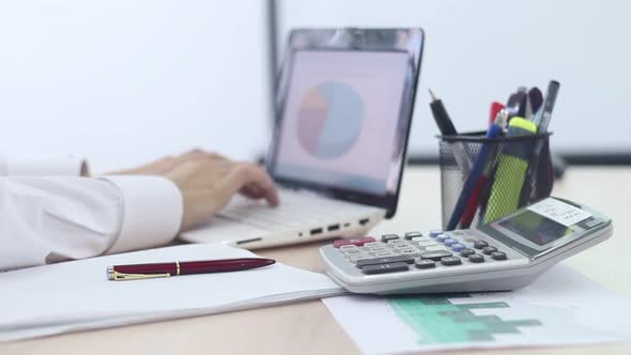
Give your best guess for how wide the blue pen located at (477,169) is. Answer in cm. Say it as you would aloud. one centimetre
how long the blue pen located at (477,169) in real life
Answer in cm. Say it as you would aloud. twelve centimetres
Let's figure out how wide the red pen located at (184,268) is. Answer in cm. Say it as you would aloud. one centimetre
Longest visible extent of the calculator located at (467,252) (cm)? Say it as you would aloud. twenty-four centimetres
Longest side of the red pen located at (184,268) — how long (cm)? Say it as you would aloud. fourteen centimetres
Which is closer to the camera if you compare the laptop keyboard located at (290,211) and the calculator located at (467,252)? the calculator
